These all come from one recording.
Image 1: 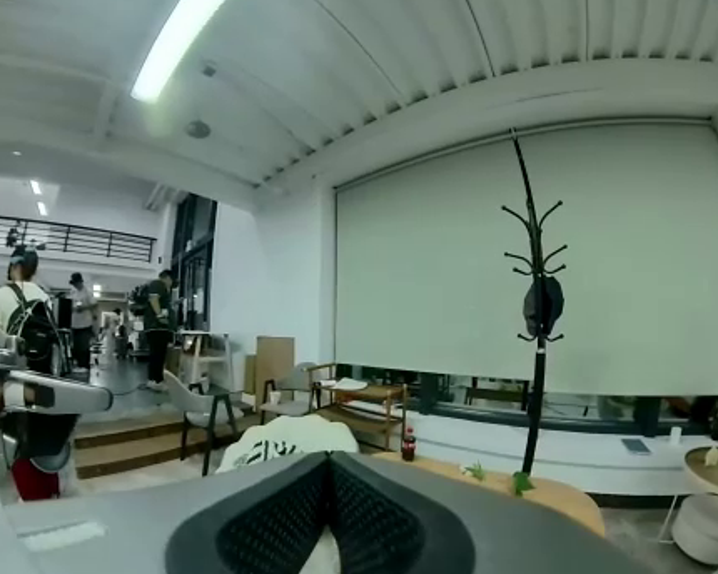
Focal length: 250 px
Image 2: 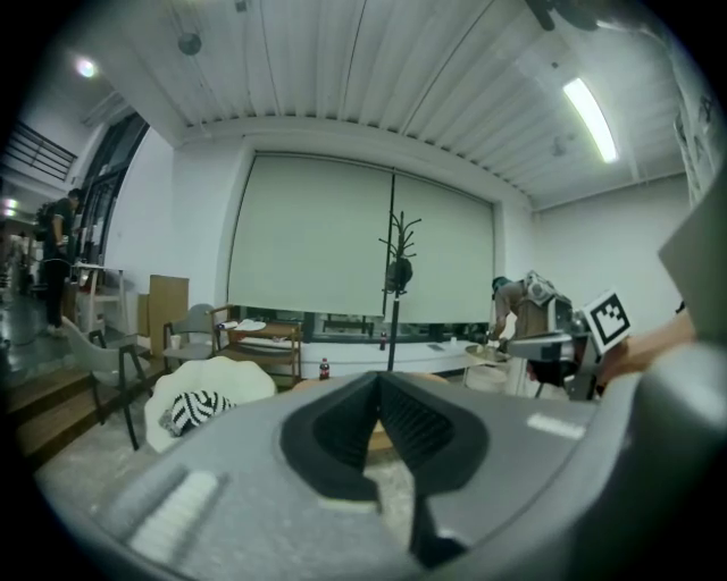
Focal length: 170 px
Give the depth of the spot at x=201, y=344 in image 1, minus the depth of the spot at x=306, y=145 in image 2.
3.1 feet.
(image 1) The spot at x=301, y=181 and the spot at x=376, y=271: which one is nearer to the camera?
The spot at x=376, y=271.
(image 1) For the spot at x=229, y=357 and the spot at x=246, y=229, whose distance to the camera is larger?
The spot at x=246, y=229.
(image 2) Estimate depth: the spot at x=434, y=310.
6.5 feet.
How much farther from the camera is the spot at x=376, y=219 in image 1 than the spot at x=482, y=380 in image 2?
2.7 feet.
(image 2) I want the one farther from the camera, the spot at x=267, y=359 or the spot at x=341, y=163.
The spot at x=341, y=163.
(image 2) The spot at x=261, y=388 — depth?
2.8 feet.
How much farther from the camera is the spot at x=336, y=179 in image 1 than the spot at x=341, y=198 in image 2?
2.5 feet.
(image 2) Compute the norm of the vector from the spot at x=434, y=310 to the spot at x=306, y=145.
8.0 feet.
